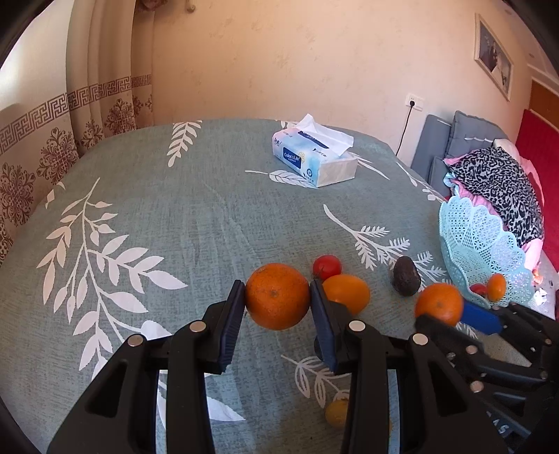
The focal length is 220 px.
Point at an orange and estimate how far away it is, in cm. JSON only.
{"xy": [276, 295], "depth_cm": 11.1}
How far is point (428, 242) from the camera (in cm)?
25.9
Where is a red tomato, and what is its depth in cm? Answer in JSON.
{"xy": [327, 267], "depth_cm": 18.6}
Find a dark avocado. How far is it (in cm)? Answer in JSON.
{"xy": [406, 279], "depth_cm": 18.0}
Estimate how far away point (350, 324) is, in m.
0.08
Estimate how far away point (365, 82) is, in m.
0.92
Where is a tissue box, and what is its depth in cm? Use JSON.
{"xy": [319, 156], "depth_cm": 29.0}
